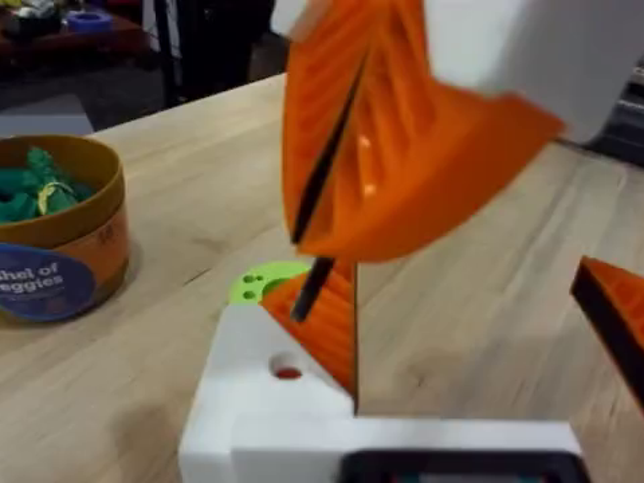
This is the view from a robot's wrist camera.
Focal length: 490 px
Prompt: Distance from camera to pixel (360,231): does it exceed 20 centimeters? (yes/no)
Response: No

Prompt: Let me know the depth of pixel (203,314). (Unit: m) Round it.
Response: 0.39 meters

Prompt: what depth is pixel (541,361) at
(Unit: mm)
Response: 370 millimeters

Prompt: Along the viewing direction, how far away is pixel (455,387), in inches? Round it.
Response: 14 inches

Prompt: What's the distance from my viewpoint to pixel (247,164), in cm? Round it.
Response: 61 centimeters

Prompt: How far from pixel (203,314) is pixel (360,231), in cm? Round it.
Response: 33 centimeters

